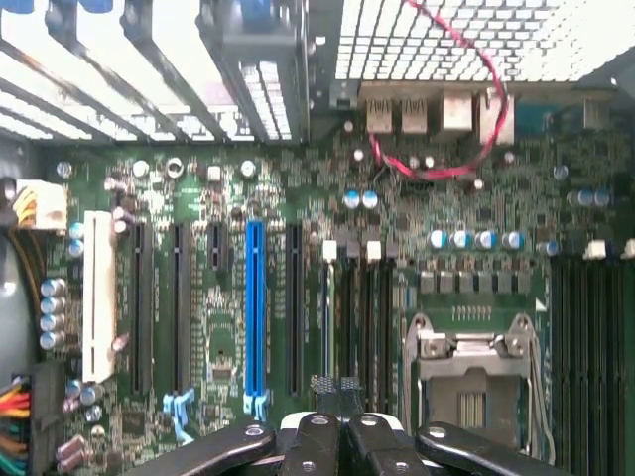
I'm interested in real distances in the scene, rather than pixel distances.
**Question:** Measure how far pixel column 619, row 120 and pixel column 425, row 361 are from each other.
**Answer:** 17.3 centimeters

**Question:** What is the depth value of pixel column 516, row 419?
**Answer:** 21.1 centimeters

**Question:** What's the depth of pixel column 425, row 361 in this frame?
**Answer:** 20.7 centimeters

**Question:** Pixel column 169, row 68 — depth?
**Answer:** 12.5 centimeters

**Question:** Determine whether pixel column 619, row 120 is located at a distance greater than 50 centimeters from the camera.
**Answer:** no

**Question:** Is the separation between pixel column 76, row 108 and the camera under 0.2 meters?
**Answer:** yes

